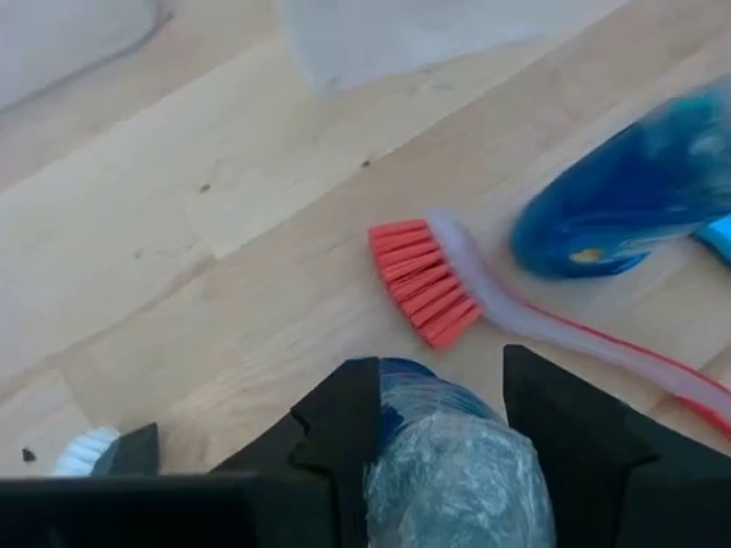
What's the camera depth reading for the spot at 191,28? Use cm. Leave out the unit.
27.7
what depth is the standing bottle seen at 661,198 at
Use cm. Leave out the unit.
14.6
What distance is the spot at 605,250 from the camera at? Use cm. Leave out the unit.
19.8
Quick one: depth of the spot at 521,504? Use cm. Leave out the unit.
7.3
how far past the spot at 309,431 is the spot at 104,226, depth-wise
Use cm. Leave out the unit.
18.8
